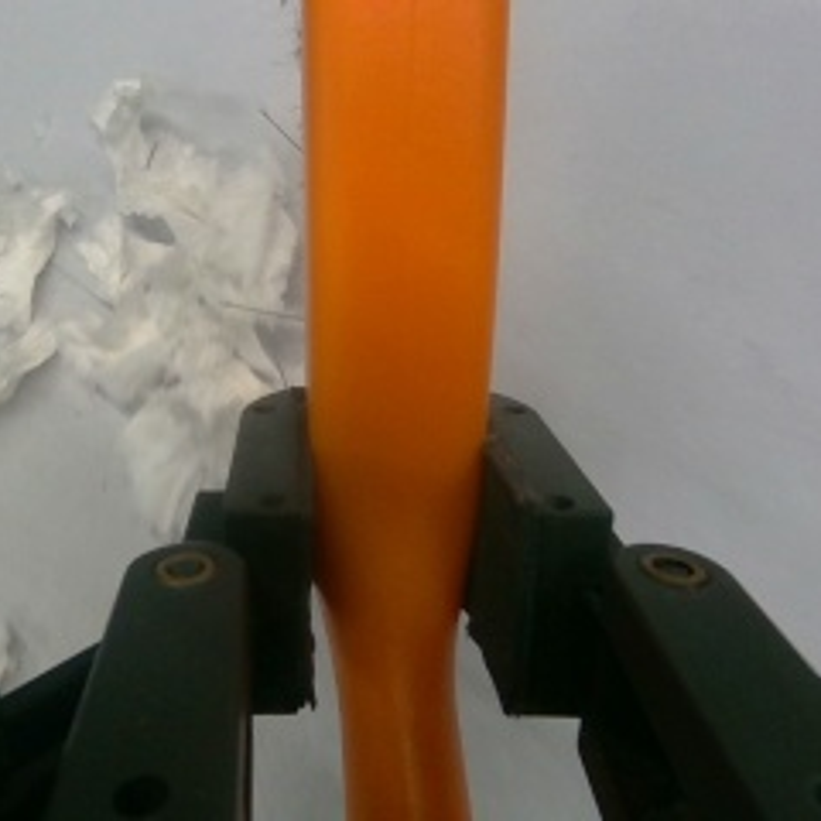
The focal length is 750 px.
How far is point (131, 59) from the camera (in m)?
0.264
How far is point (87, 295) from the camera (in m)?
0.244
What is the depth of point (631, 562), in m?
0.073
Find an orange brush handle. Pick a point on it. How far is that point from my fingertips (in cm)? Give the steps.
Where the fingertips would meet: pixel (375, 453), depth ≈ 11.2 cm
Orange brush handle: pixel (401, 56), depth ≈ 7.8 cm
Forward = object depth − fingertip depth = 7.8 − 11.2 = -3.4 cm
Right of the fingertips ≈ 0.0 cm
Down from the fingertips ≈ -4.4 cm
Straight-line distance = √(forward² + right² + down²) = √((-3.4)² + 0.0² + (-4.4)²) = 5.6 cm
